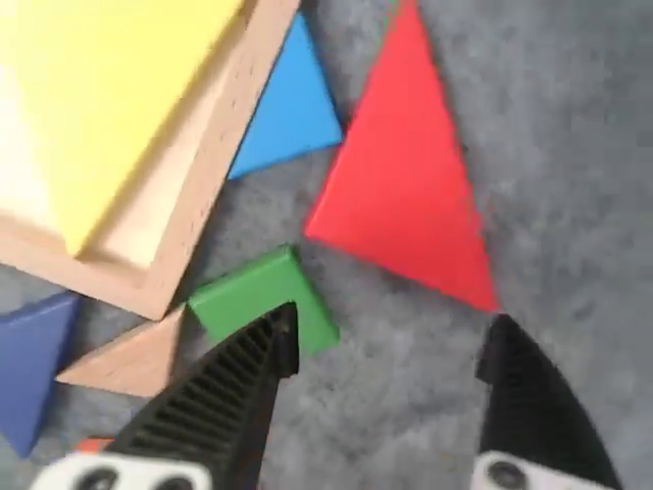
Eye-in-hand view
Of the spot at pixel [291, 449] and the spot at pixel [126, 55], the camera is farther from the spot at pixel [291, 449].
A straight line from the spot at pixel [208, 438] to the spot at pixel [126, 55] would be 3.6 inches long.
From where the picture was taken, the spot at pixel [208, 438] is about 3.2 inches away.
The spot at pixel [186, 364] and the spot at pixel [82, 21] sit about 4.1 inches from each other.
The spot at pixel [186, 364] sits 6.0 inches from the camera.
